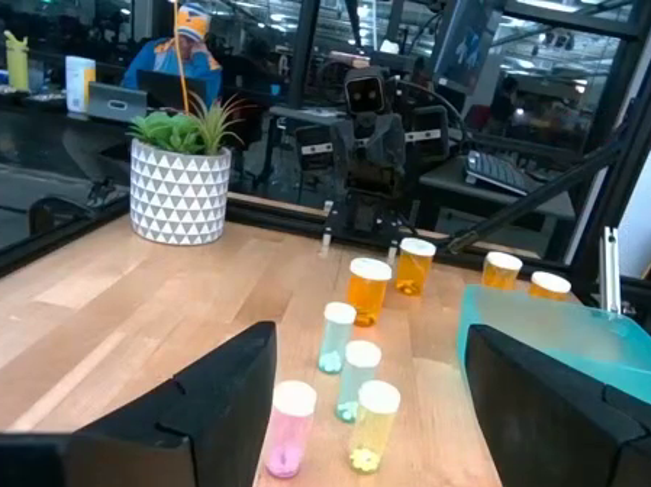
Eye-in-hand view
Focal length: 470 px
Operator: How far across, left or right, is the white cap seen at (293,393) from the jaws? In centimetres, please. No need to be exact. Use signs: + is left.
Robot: +4
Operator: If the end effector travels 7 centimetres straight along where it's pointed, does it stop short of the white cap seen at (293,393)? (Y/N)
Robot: Y.
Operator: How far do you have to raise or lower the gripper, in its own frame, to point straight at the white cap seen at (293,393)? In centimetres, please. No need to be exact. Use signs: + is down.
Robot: +12
